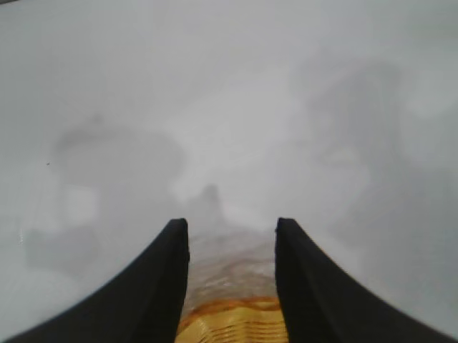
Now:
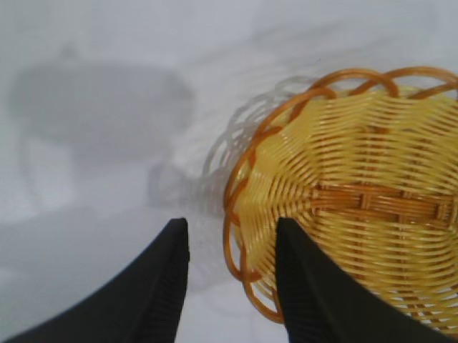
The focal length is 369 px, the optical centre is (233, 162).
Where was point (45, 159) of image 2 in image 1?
out of view
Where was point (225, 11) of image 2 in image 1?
[153, 227]
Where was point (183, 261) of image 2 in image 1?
on the gripper
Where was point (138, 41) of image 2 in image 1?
[84, 254]
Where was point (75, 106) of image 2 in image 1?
[32, 308]
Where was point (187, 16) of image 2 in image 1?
[123, 233]
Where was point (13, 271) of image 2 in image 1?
out of view
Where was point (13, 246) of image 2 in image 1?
out of view
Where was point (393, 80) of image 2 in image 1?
hidden
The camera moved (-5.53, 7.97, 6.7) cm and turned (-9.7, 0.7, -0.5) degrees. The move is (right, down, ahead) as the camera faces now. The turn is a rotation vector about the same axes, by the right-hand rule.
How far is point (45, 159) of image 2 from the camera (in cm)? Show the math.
Match in image 1: out of view, so can't triangulate
Depth ≈ 18.5 cm
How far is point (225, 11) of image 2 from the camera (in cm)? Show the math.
Match in image 1: (153, 227)
Lens distortion: small
With the camera's turn undone = (153, 227) rotated by (9.7, -0.7, 0.5) degrees = (149, 163)
Shift in y = 163 − 11 = 152 px
Pixels from centre = 163 − 162 = 1 px
Depth = (focal length × move down − pixels from centre × move ahead) / shift = (369 × 7.97 − 1 × 6.7) / 152 = (2940.93 − 6.7) / 152 = 2934.23 / 152 = 19.3 cm
